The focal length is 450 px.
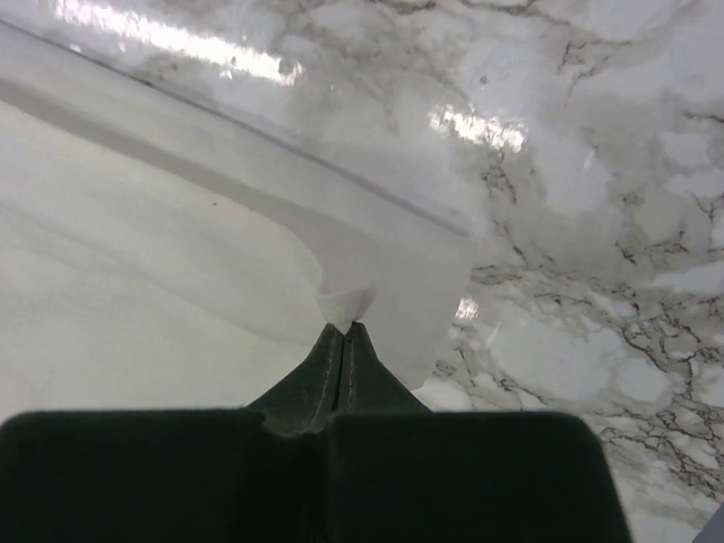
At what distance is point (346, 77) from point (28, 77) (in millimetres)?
152

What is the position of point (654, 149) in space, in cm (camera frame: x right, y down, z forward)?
(13.4, -5.7, 20.3)

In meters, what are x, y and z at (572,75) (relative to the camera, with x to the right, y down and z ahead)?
(0.092, -0.088, 0.195)

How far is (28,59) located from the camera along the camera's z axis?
20.7 centimetres

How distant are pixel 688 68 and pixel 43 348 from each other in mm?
369

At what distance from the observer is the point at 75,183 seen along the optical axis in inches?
8.89

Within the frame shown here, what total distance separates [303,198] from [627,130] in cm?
15.4

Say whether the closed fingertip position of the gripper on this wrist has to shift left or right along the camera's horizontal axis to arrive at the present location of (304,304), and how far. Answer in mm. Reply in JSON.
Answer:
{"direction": "left", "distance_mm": 27}

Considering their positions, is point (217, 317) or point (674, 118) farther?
point (217, 317)

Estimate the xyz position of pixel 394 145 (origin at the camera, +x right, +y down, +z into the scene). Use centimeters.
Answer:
(1.4, -6.1, 21.0)

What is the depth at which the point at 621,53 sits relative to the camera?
0.625ft

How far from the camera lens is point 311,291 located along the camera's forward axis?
23.9 cm

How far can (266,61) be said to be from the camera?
20.1 centimetres

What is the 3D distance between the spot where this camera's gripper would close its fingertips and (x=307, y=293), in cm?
9.4

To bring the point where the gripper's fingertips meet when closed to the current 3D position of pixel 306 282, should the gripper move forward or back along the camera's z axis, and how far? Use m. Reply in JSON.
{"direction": "forward", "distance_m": 0.088}

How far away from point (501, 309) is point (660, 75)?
0.128 m

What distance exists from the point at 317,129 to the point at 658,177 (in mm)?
163

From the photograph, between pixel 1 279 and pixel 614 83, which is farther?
pixel 1 279

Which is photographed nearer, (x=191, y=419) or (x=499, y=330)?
(x=191, y=419)

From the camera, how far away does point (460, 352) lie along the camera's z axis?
0.810 ft

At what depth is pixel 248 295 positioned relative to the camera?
242 mm

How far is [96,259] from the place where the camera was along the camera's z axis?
0.242 m

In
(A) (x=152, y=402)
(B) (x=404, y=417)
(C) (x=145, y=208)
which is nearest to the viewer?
(B) (x=404, y=417)

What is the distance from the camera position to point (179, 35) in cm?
20.0

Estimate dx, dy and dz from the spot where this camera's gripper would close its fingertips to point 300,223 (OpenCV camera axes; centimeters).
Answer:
(-2.7, -4.5, 7.6)

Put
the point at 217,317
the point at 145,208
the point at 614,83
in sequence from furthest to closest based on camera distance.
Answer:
the point at 217,317, the point at 145,208, the point at 614,83

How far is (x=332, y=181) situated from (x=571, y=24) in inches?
4.93
